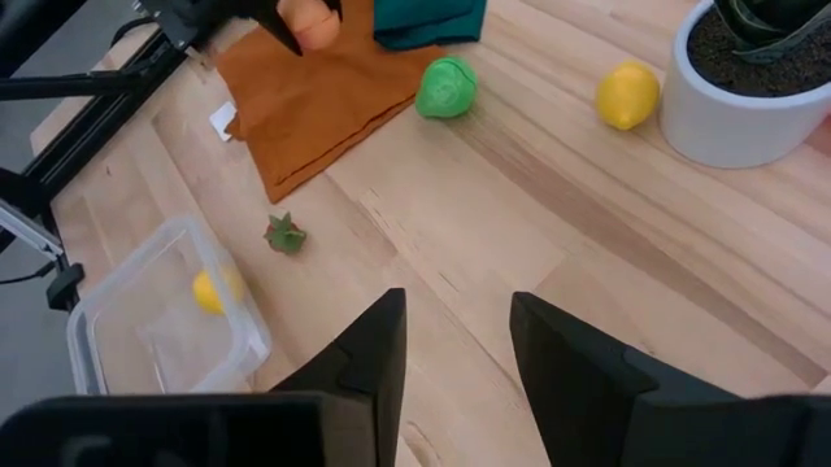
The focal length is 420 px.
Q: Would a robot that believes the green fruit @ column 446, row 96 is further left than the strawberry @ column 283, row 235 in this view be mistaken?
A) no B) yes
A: B
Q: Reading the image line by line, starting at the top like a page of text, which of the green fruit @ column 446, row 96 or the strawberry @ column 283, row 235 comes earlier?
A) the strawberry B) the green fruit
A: B
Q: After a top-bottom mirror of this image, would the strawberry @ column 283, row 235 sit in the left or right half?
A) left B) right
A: A
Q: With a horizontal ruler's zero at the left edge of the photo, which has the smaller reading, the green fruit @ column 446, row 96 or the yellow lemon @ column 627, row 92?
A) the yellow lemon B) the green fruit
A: B
